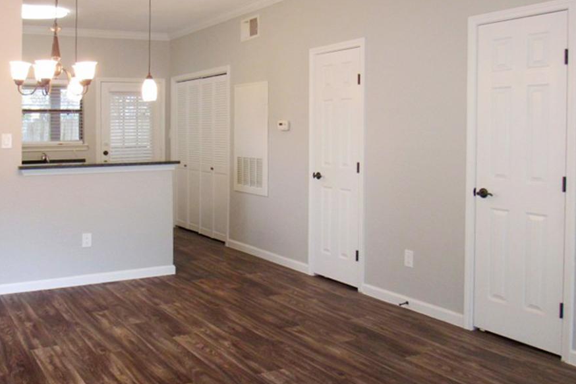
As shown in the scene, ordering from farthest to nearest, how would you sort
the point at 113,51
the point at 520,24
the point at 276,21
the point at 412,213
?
the point at 113,51 > the point at 276,21 > the point at 412,213 > the point at 520,24

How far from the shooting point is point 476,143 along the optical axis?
4133 mm

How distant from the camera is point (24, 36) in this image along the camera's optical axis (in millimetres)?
7500

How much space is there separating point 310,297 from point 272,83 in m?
2.24

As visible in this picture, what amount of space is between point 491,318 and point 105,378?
7.88 feet

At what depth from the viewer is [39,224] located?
514 cm

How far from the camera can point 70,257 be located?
5291 millimetres

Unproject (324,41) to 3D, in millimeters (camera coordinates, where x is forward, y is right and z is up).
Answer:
(5420, 307, 1271)

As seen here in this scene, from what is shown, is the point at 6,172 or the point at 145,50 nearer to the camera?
the point at 6,172

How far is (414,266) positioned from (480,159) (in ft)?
3.20

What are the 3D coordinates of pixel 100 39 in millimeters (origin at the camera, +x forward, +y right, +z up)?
(8027, -2390, 1949)

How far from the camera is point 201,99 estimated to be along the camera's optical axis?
25.2 feet

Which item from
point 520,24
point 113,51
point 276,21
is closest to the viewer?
point 520,24

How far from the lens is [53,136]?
786 centimetres

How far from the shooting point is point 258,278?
5.67m

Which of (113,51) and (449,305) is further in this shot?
(113,51)

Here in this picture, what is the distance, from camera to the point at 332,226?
5448 millimetres

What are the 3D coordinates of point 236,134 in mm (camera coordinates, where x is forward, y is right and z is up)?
(6951, -568, 627)

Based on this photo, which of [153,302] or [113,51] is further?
[113,51]

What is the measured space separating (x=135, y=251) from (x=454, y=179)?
285cm

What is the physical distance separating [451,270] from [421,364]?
3.11 feet

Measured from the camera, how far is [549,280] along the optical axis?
374 cm

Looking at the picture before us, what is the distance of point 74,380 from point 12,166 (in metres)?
2.39
